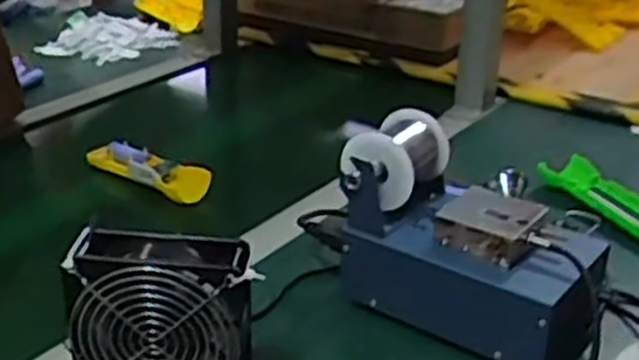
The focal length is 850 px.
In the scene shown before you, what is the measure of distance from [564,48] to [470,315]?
645 mm

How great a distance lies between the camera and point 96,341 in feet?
1.851

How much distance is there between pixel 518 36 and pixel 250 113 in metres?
0.387

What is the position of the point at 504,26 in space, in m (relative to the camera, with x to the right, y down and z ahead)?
(0.246, -0.205, 1.154)

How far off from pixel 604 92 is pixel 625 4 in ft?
0.804

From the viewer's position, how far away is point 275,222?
81.1cm

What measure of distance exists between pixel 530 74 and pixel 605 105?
110 millimetres

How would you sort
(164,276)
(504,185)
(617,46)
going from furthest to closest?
1. (617,46)
2. (504,185)
3. (164,276)

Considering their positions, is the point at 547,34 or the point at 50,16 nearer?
the point at 547,34

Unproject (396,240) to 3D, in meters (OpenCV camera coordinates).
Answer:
(0.059, 0.046, 0.659)

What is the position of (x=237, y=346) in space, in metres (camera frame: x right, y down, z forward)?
(-0.055, 0.113, 0.571)

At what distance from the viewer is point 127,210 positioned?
0.934 m

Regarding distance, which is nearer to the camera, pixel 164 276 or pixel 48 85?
pixel 164 276

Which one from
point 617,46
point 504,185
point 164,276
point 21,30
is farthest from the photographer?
point 21,30

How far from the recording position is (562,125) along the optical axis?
978 mm

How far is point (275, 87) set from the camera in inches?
48.43

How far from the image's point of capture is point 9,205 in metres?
1.074

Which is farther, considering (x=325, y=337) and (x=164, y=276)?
(x=325, y=337)

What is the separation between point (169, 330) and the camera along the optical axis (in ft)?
1.815

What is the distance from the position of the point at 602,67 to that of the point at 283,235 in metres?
0.517

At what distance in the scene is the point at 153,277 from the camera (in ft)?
1.763

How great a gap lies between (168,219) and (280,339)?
268mm

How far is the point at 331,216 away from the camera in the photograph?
770 millimetres
